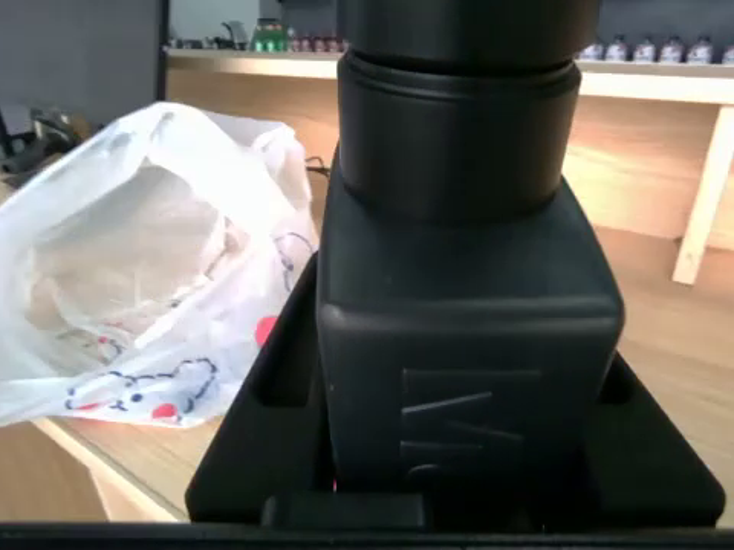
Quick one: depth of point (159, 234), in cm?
48.3cm.
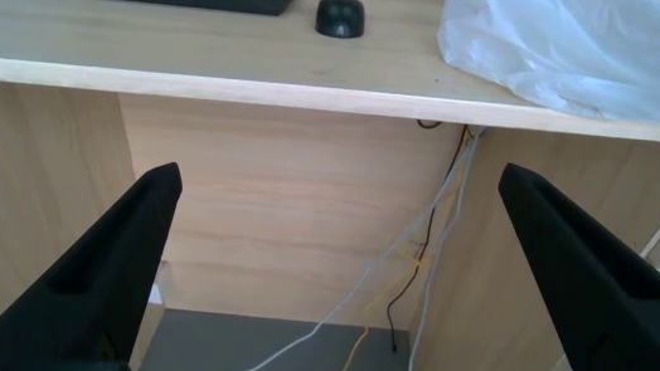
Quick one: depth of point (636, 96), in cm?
30.5cm.
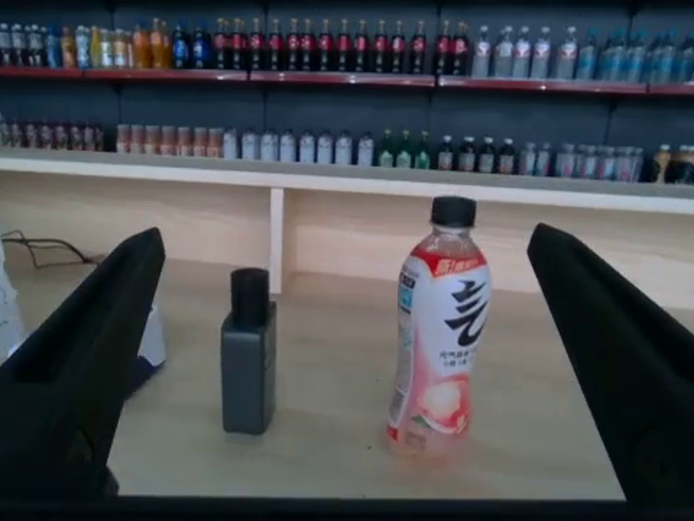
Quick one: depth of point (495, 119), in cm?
209.4cm.
